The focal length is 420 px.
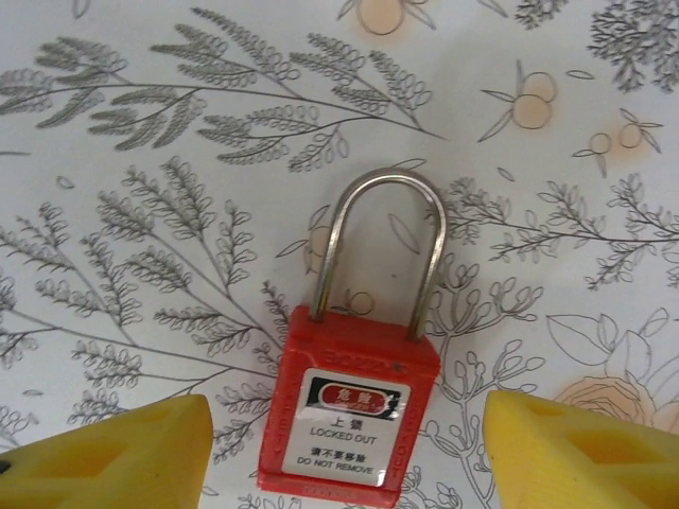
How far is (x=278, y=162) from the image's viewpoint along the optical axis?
10.9 cm

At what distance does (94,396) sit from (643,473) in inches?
5.05

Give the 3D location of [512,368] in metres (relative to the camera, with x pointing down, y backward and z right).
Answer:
(0.035, -0.127, 0.053)

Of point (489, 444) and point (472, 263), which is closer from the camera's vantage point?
point (489, 444)

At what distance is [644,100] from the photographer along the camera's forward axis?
11.4cm

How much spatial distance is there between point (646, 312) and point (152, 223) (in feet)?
0.486

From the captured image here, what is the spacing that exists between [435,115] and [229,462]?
11.8 centimetres

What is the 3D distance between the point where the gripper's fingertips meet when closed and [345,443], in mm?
19

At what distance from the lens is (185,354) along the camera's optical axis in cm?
11.7

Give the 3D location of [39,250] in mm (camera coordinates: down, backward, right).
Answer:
(-1, -108, -80)

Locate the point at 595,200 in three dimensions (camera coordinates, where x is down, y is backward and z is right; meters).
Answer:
(-0.015, -0.118, 0.073)

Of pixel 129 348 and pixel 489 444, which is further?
pixel 129 348

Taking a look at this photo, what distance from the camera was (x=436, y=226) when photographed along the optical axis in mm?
115

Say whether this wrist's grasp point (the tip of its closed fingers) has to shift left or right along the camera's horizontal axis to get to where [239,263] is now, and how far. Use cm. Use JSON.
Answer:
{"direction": "left", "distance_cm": 2.9}

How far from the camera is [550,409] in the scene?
0.257 feet

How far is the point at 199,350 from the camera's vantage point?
0.385 feet

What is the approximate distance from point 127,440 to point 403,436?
67mm

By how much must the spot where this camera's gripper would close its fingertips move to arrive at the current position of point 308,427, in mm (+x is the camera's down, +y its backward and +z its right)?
(9, -12, -10)

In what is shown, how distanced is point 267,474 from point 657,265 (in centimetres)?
12.9

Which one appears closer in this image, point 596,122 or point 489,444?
point 489,444

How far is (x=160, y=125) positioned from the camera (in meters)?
0.104

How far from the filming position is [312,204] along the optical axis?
0.112 metres

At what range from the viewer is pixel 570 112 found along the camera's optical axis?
113 mm

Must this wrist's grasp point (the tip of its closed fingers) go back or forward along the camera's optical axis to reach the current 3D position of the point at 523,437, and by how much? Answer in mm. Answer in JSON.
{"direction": "back", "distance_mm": 19}
